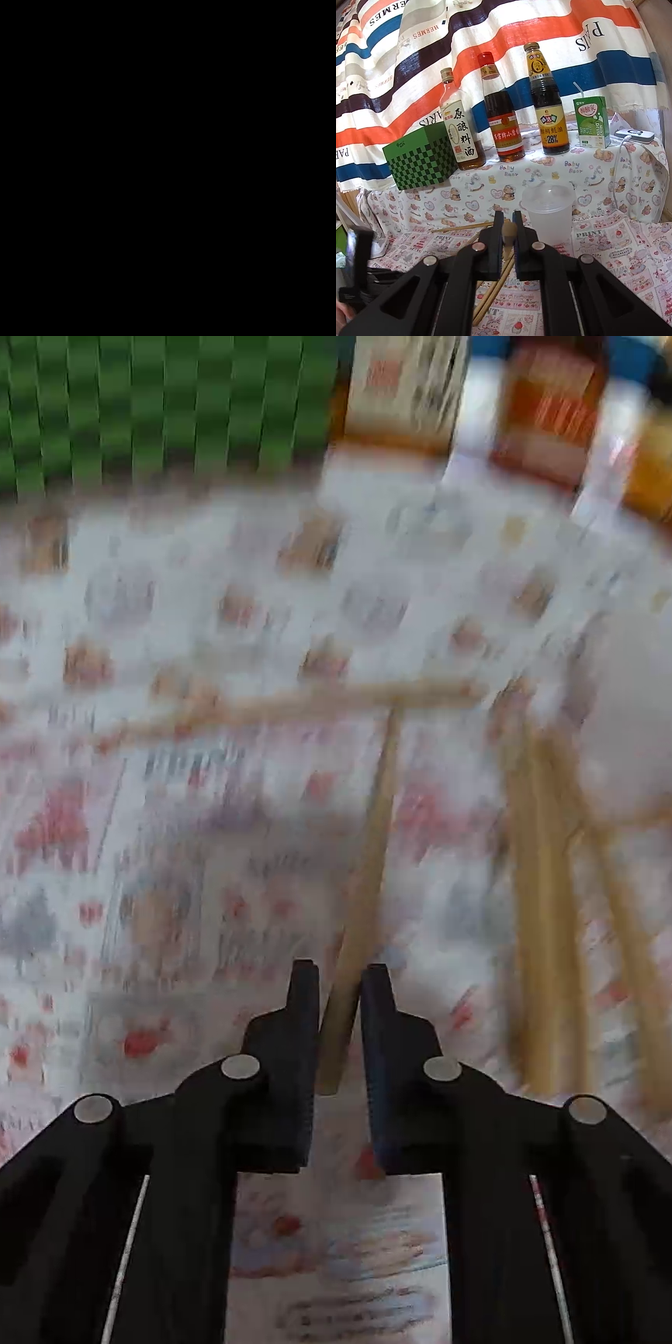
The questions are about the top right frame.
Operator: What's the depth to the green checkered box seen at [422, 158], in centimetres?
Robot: 32.2 centimetres.
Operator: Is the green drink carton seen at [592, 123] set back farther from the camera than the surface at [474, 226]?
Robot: Nope.
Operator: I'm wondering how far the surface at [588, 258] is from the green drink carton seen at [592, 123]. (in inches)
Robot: 11.6 inches.
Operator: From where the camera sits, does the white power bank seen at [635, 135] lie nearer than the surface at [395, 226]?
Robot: Yep.
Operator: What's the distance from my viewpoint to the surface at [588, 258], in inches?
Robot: 2.4 inches.
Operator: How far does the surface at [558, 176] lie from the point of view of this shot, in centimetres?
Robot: 30.7 centimetres.
